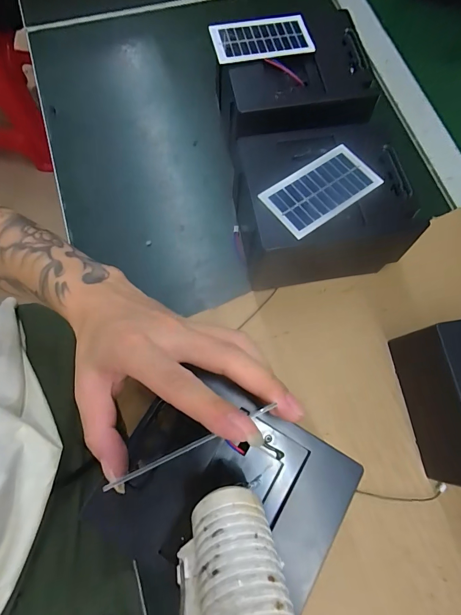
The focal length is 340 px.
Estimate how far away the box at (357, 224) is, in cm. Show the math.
Opposite edges: (243, 248), (428, 219)
Actual span: about 17.2 cm
Span in the image = sqrt((428 - 243)^2 + (248 - 219)^2) = 187 px
Distance = focal length * actual span / span in the image = 340 * 17.2 / 187 = 31.3 cm
